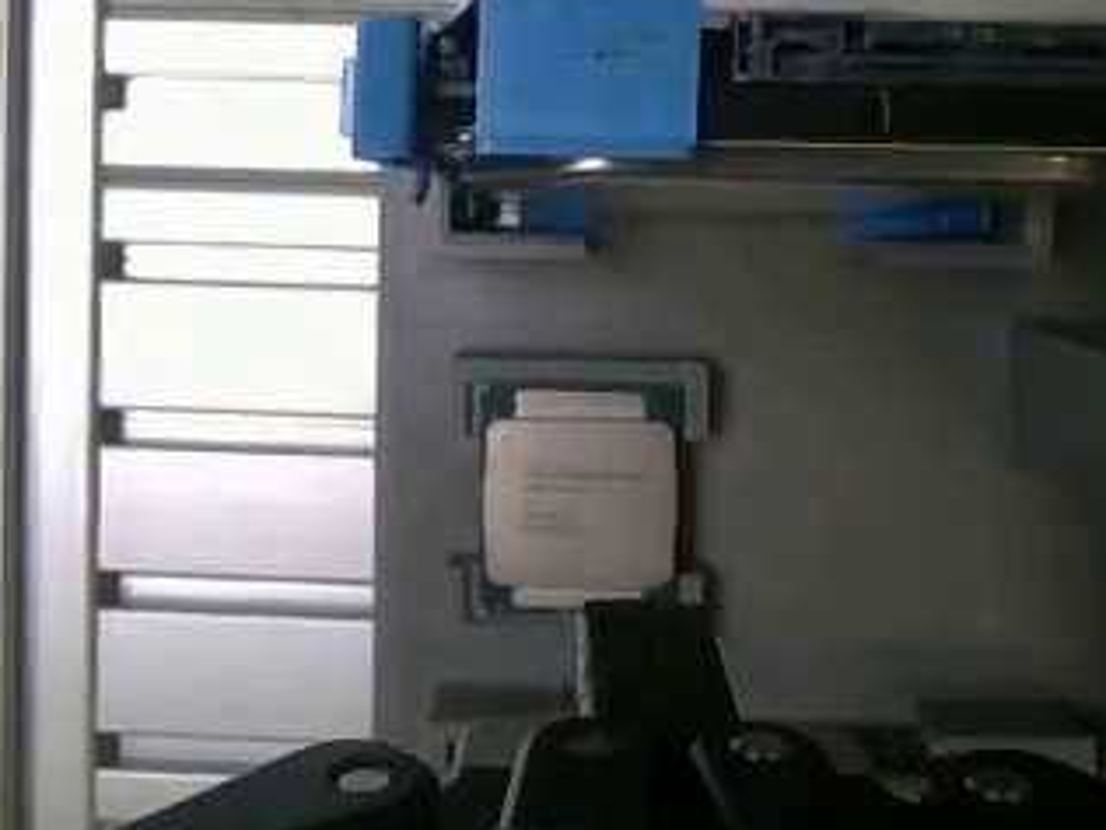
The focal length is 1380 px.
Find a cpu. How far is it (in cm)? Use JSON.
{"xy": [586, 495], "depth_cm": 30.1}
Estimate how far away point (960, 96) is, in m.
0.16
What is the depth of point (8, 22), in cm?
32.3
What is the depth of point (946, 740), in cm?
29.9
